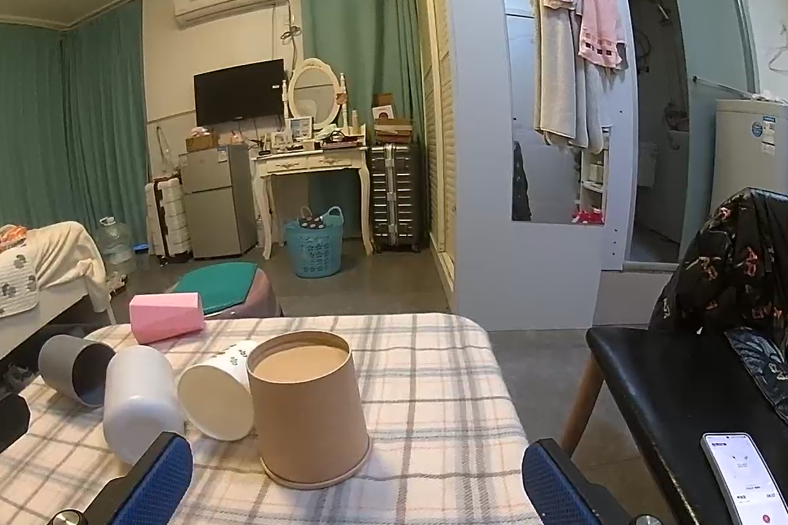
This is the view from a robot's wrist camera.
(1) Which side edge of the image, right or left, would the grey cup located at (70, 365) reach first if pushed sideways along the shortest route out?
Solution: left
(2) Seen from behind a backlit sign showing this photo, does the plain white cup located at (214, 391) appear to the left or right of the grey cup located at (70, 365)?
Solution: left
